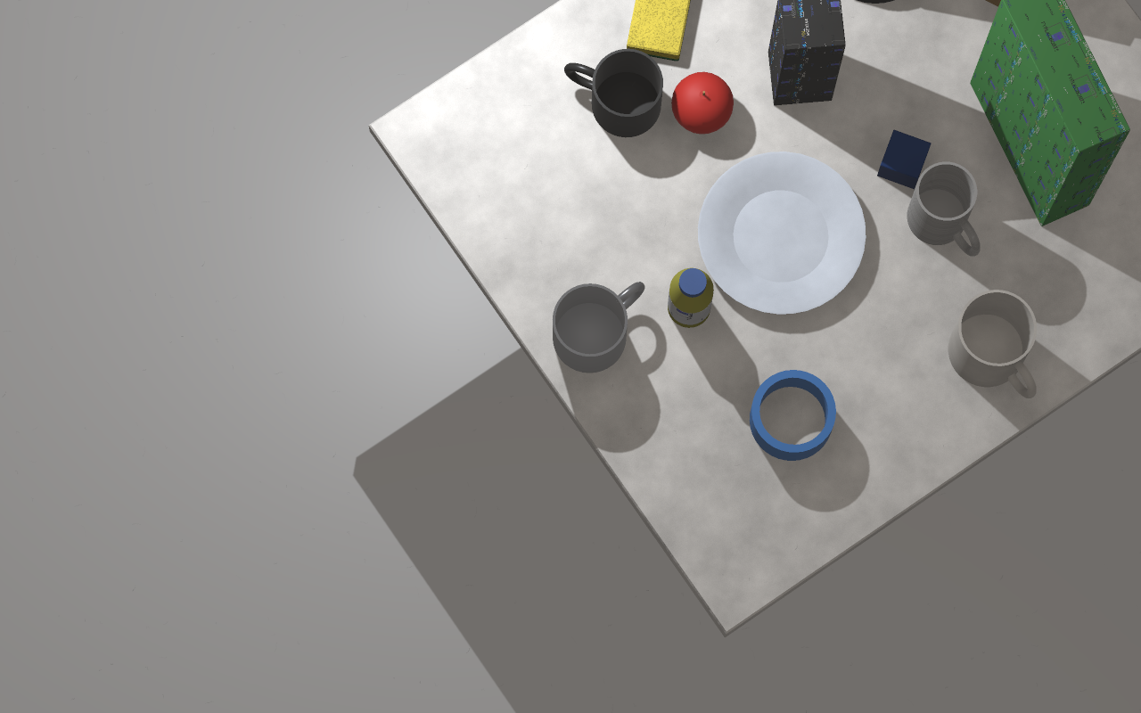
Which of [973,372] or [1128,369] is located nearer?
[973,372]

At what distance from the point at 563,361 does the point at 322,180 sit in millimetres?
786

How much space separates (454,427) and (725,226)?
701 mm

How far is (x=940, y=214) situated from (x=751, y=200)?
21.5 cm

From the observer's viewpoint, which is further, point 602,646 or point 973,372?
point 602,646

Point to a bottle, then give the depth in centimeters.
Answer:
(690, 298), 399.3 centimeters

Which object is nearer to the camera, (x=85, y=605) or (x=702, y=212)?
(x=702, y=212)

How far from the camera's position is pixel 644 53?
13.369ft

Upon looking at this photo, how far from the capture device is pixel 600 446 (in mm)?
4059

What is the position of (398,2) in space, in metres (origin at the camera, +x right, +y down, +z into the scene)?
(-0.228, -0.470, 4.807)

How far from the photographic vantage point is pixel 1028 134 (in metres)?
3.994

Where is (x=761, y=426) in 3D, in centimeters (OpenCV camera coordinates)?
(21.2, 7.8, 401.6)

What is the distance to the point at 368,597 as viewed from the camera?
4.630 metres

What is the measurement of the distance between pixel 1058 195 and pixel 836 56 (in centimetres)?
28.8

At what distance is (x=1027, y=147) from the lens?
402.3cm

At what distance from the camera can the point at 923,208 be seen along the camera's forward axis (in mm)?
4009

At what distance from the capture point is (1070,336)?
408.9 centimetres

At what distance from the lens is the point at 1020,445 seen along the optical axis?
15.345 ft
